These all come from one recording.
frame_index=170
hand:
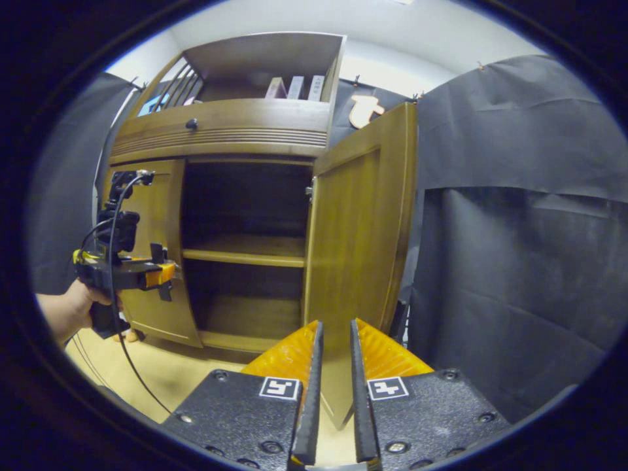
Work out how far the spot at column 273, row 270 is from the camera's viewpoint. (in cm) 85.2 cm
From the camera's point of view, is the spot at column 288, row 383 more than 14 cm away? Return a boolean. false
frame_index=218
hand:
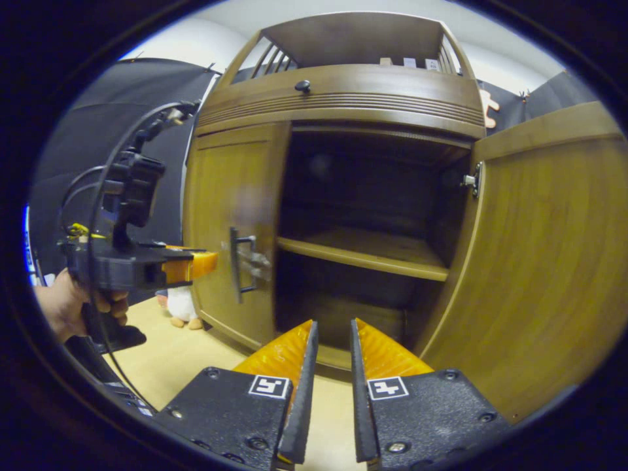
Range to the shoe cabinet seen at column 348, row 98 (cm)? 26.9 cm
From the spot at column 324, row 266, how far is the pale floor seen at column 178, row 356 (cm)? 63.0 cm
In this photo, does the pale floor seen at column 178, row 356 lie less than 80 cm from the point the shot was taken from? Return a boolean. true
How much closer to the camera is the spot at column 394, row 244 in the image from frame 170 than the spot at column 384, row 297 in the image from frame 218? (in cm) 58.9 cm
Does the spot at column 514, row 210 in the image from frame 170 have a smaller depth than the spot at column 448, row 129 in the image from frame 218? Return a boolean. false
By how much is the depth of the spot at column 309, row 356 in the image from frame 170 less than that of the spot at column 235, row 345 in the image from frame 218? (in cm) 43.8 cm
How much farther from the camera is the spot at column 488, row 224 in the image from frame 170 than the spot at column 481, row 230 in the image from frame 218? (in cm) 30.8 cm
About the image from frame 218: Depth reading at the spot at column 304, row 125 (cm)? 31.4 cm
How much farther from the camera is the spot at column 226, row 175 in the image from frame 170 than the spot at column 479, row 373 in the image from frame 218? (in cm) 59.0 cm
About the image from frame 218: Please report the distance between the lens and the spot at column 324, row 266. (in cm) 77.5 cm
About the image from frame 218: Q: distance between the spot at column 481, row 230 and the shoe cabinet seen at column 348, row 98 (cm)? 29.8 cm
